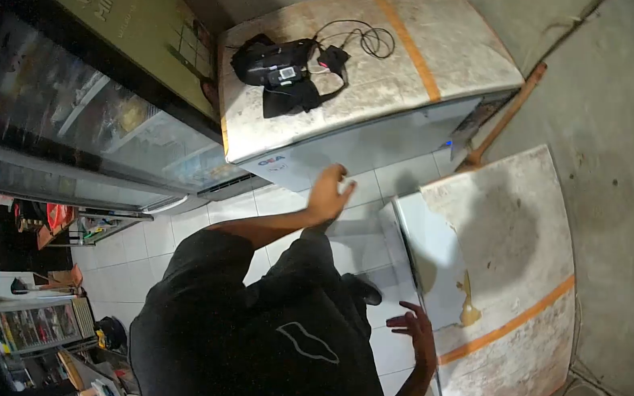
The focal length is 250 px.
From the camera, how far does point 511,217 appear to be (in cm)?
56.9

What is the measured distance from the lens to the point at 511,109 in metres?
0.757

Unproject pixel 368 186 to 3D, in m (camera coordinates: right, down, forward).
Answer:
(0.314, -0.069, 1.477)

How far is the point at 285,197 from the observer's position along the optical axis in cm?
156.0

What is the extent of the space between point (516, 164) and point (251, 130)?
85.8 centimetres

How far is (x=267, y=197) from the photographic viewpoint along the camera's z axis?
61.67 inches

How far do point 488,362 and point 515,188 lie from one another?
589 mm

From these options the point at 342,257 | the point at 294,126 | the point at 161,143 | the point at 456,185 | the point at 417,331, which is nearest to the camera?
the point at 417,331

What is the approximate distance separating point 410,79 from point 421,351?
2.441ft

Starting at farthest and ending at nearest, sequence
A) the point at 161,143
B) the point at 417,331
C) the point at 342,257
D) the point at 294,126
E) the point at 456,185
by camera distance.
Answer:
the point at 342,257, the point at 161,143, the point at 294,126, the point at 456,185, the point at 417,331

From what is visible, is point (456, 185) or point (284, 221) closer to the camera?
point (284, 221)

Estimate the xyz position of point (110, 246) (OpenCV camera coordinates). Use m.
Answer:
(-2.227, 0.532, 1.908)

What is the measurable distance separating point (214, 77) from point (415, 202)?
0.831 m

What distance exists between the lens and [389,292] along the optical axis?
57.26 inches

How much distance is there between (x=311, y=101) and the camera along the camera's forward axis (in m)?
0.702

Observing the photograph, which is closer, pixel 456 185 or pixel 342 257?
pixel 456 185

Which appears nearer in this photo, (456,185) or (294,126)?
(456,185)

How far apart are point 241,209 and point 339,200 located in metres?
1.152

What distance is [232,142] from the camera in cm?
75.6

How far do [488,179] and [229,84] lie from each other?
906 mm

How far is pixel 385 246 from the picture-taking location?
1.458 m

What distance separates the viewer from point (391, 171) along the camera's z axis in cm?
148.6

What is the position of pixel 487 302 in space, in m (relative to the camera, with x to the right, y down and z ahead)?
(0.508, 0.326, 0.564)
